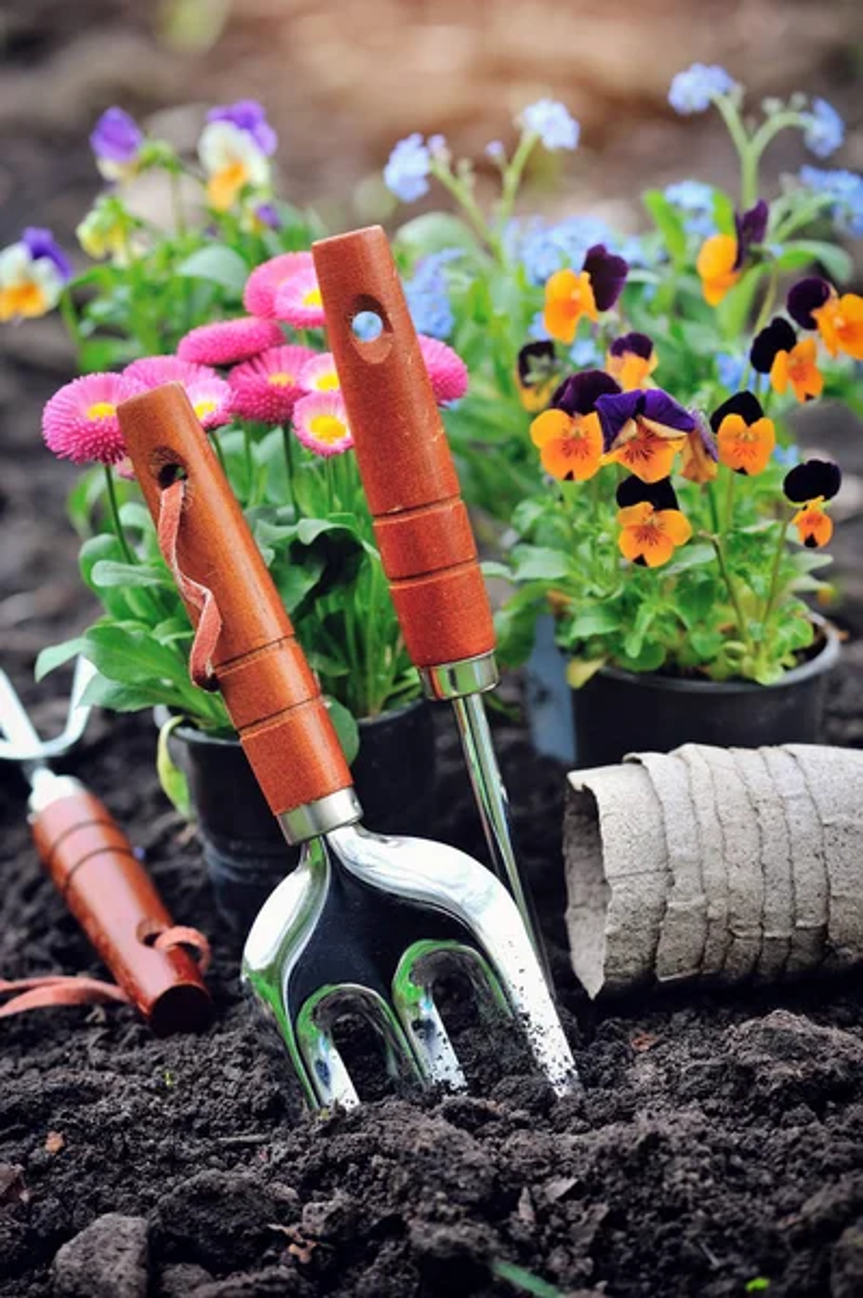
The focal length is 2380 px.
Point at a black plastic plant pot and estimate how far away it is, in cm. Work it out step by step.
Position in the image: (699, 710)
Endpoints: (576, 725), (825, 695)
Apparent span = sqrt((825 - 576)^2 + (725 - 695)^2) = 251 px
Physical span: about 8.6 cm
Depth = focal length * physical span / apparent span = 2380 * 8.6 / 251 = 81.5 cm
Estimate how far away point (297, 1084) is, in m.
0.71
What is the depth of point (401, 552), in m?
0.70
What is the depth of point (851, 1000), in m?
0.74
